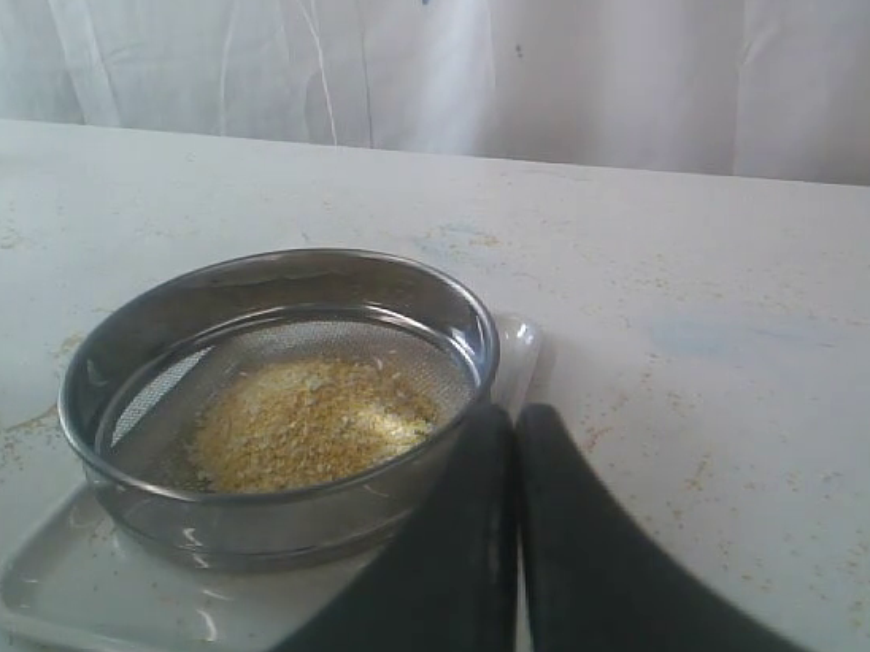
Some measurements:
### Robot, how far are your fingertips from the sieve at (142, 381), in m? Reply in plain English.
From the end effector fingertips to the sieve at (142, 381) it is 0.365 meters.

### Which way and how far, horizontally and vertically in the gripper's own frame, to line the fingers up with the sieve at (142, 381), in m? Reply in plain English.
Aligning the claw with the sieve at (142, 381) in the end effector's frame takes 0.192 meters to the left and 0.138 meters down.

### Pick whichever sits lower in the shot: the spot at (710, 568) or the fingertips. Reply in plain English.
The spot at (710, 568) is lower in the shot.

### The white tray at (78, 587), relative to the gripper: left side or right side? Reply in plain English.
Relative to my fingers, the white tray at (78, 587) is on my left.

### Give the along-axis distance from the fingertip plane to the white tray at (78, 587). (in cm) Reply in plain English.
To be level with the white tray at (78, 587), the gripper must still advance 16.1 centimeters.

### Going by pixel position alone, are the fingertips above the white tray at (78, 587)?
Yes.

